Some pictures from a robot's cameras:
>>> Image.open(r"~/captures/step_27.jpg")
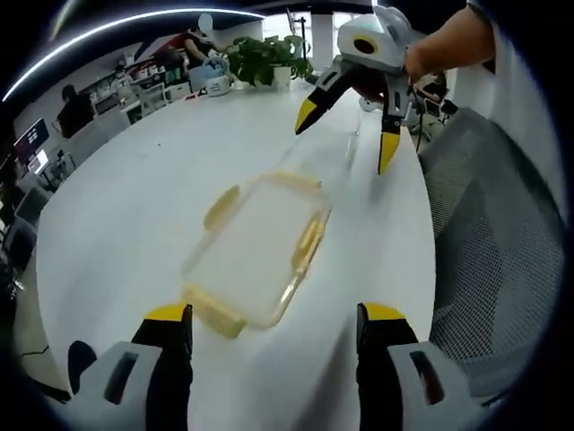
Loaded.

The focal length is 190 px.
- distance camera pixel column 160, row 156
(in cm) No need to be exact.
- 35 centimetres, roughly.
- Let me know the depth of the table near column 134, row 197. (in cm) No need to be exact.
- Roughly 26 centimetres from the viewpoint.
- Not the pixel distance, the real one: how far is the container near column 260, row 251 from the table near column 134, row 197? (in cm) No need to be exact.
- About 26 centimetres, straight-line.
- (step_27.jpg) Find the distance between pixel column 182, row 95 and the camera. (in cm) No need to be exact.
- Estimated at 217 centimetres.
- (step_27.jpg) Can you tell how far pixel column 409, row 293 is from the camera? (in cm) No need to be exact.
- About 15 centimetres.
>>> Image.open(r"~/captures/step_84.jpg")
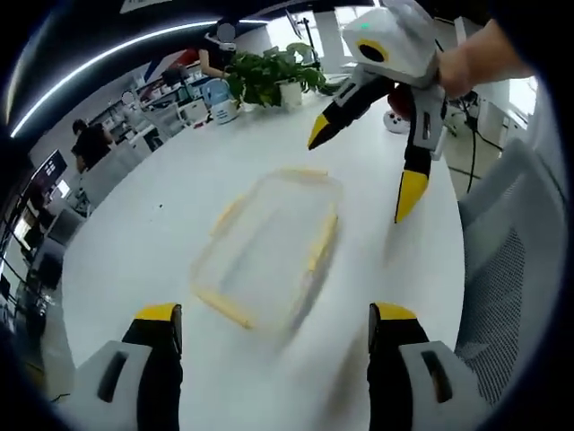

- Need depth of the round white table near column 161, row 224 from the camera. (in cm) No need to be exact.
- 35 centimetres.
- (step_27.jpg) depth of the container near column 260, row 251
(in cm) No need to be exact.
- I'd say 19 centimetres.
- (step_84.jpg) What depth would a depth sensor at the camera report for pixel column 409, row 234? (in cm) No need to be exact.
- 22 centimetres or so.
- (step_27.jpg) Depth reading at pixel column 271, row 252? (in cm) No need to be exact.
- It's roughly 19 centimetres from the lens.
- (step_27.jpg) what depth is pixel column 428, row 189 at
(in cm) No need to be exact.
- I'd say 28 centimetres.
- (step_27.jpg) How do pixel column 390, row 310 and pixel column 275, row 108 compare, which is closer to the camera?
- Pixel column 390, row 310, I think.
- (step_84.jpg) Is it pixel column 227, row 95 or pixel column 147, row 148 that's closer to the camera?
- Pretty sure it's pixel column 227, row 95.
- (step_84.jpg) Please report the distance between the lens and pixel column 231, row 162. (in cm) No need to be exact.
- 45 centimetres from the camera.
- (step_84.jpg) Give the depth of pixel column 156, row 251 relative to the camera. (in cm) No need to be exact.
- About 29 centimetres.
